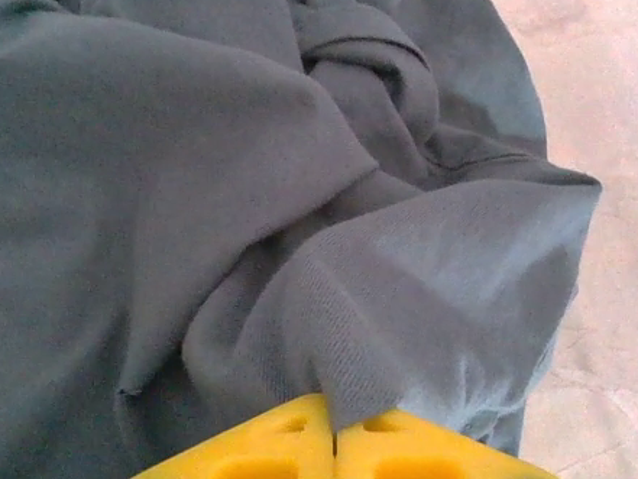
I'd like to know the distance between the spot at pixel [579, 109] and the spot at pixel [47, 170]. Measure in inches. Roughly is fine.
around 14 inches
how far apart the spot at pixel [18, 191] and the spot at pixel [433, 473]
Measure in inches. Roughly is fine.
around 6 inches
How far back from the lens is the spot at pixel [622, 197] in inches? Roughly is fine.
around 15 inches
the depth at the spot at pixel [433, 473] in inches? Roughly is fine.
around 3 inches
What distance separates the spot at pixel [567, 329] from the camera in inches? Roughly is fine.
around 13 inches
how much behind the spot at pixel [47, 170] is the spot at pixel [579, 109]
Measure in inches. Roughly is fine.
around 8 inches
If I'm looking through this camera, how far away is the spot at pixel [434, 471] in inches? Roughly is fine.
around 3 inches
